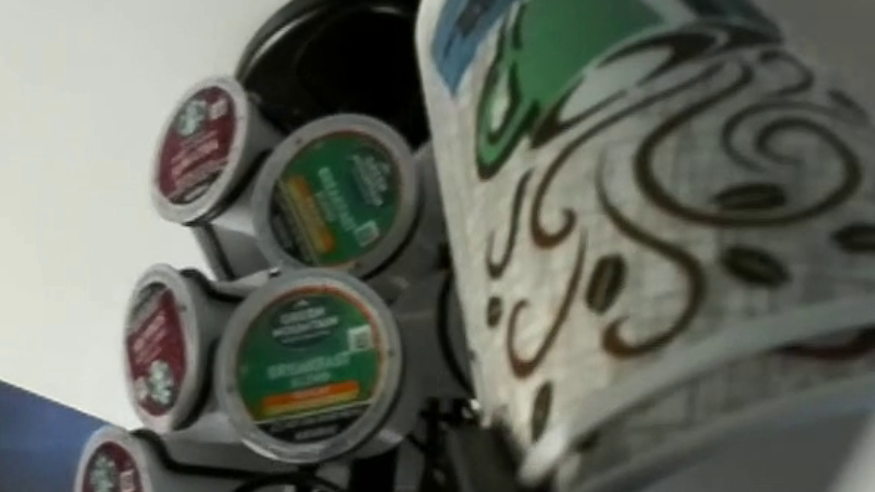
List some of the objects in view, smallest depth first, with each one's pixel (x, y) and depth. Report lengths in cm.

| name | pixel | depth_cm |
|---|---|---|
| coffee pod | [311, 366] | 27.4 |
| coffee pod | [341, 191] | 30.7 |
| coffee pod | [175, 319] | 31.1 |
| coffee pod | [210, 147] | 34.5 |

